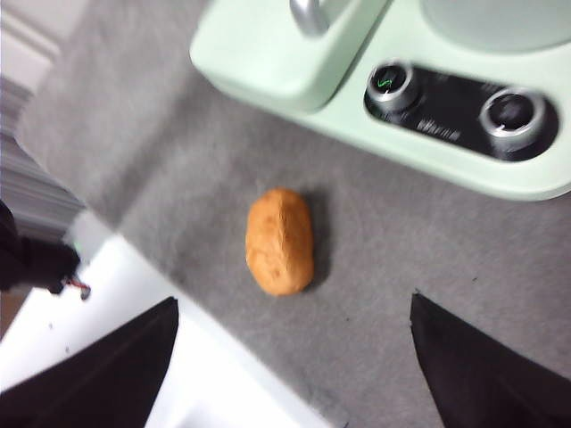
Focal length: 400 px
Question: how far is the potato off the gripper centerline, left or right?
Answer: 0.010 m to the left

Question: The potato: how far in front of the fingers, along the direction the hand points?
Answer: ~0.191 m

